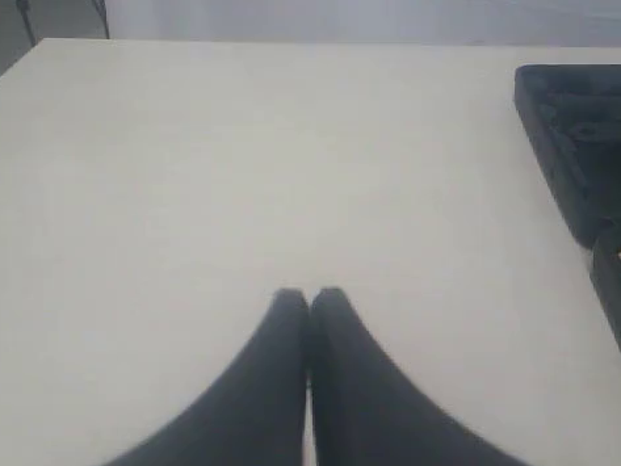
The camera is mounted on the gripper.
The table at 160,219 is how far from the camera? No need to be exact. Somewhere near 439 millimeters.
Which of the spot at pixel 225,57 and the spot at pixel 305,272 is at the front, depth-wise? The spot at pixel 305,272 is the nearer one.
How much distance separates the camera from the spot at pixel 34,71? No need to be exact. Approximately 630 millimeters.
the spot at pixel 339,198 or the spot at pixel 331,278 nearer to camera It looks like the spot at pixel 331,278 is nearer.
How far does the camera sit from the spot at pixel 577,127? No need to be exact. The spot at pixel 577,127 sits about 460 millimeters away.
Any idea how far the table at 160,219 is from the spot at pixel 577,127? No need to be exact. roughly 300 millimeters
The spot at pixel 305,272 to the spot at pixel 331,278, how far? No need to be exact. Just about 17 millimeters.
